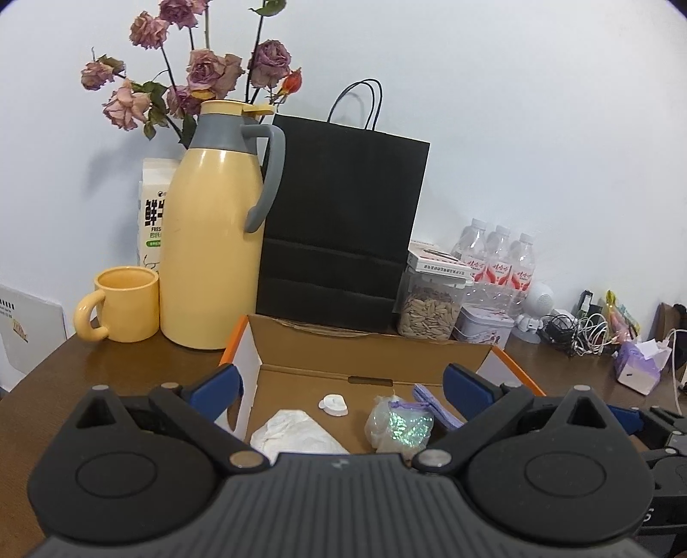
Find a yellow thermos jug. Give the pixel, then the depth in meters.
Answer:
(215, 241), 0.343 meters

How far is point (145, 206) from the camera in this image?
391 mm

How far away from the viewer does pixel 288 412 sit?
28.6 cm

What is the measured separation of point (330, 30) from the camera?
0.471m

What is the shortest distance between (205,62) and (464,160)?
493 millimetres

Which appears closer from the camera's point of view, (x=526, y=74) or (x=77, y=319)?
(x=77, y=319)

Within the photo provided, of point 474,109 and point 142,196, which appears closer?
point 142,196

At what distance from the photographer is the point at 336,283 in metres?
0.516

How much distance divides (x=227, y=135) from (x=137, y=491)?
1.211 feet

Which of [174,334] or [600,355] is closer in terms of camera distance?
[174,334]

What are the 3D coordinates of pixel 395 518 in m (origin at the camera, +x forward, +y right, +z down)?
(0.043, 0.009, 0.039)

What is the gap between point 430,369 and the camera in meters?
0.393

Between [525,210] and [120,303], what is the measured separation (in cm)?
75.0

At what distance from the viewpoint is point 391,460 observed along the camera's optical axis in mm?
59

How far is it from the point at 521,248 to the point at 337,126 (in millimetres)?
450

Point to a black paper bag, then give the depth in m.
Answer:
[344,215], 0.489 m

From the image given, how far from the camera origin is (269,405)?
31.2 centimetres

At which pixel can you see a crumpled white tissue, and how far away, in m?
(292, 432), 0.255 m

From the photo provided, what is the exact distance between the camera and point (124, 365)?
305mm

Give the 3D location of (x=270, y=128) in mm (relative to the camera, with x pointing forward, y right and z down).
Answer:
(310, -77, -170)
